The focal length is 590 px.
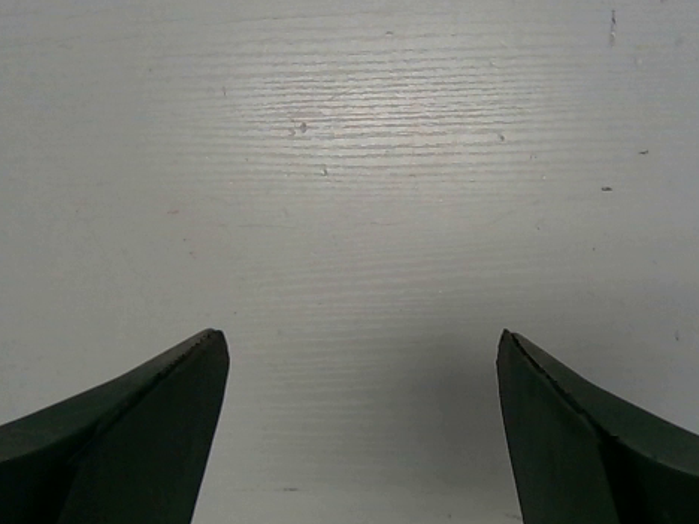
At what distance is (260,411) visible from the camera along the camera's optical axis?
0.957ft

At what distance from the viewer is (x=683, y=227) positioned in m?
0.248

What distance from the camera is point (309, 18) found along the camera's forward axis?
0.269 m

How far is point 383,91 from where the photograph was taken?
0.266m

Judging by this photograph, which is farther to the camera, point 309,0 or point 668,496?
point 309,0

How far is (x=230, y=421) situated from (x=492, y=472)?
5.17 inches

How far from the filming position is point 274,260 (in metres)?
0.283

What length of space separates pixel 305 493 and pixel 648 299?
0.189 m

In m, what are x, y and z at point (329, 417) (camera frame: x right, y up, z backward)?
(-0.010, -0.076, -0.286)

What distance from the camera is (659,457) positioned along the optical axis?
2.74 inches

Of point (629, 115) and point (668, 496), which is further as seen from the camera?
point (629, 115)

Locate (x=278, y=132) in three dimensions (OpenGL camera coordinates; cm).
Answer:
(-3.3, 6.0, -27.7)

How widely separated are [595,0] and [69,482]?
26.2 cm

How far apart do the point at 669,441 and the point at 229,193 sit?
0.237 m

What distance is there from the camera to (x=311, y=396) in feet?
0.939

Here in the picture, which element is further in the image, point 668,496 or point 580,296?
point 580,296

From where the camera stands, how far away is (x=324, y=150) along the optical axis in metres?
0.274

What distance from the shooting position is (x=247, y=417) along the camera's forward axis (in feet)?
0.962

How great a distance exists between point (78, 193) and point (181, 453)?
217mm

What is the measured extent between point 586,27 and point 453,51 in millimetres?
58

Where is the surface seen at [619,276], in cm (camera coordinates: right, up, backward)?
(12.1, -0.7, -25.5)
